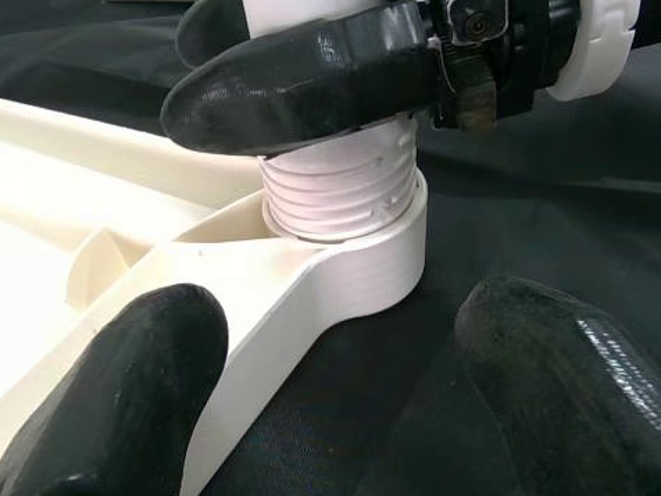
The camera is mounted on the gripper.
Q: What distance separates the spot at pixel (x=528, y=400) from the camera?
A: 7.9 centimetres
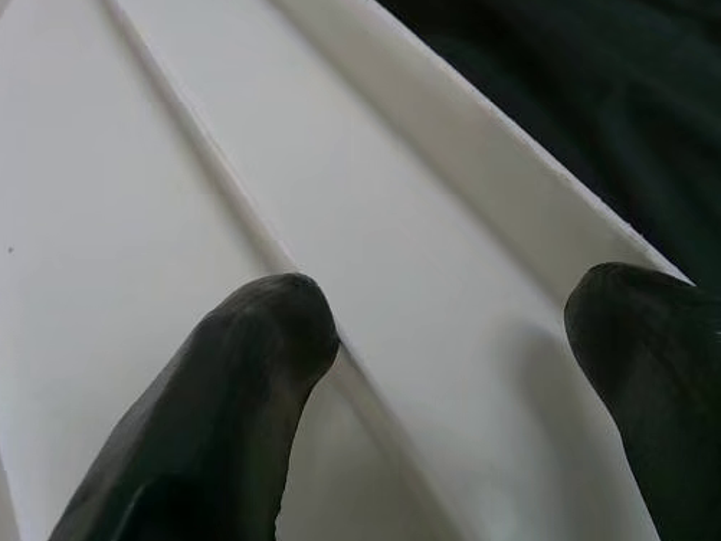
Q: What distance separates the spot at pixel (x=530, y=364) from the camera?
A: 11.2 centimetres
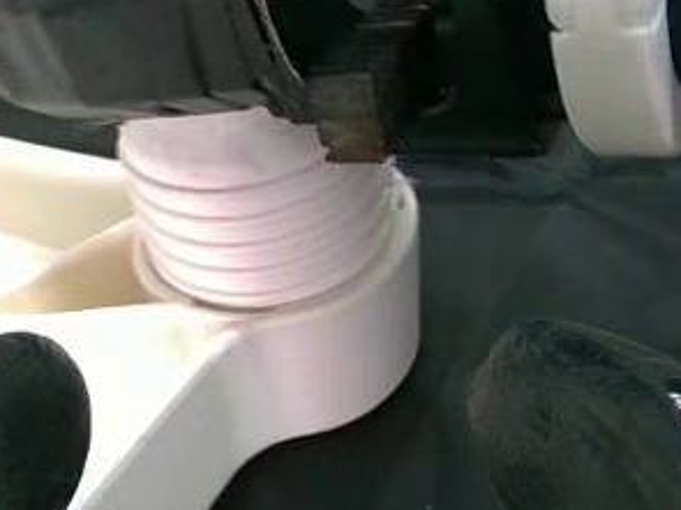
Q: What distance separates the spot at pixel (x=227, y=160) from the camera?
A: 14.1 centimetres
